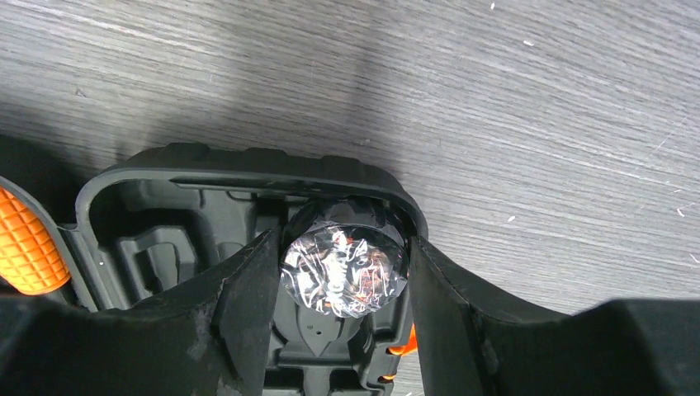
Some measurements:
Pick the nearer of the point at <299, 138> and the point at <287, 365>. The point at <299, 138>.
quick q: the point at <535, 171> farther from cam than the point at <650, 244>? No.
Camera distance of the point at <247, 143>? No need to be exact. 16cm.
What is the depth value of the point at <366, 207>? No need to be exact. 14cm.
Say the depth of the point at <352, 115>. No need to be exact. 15cm.
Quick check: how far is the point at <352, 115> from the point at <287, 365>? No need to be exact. 18cm.
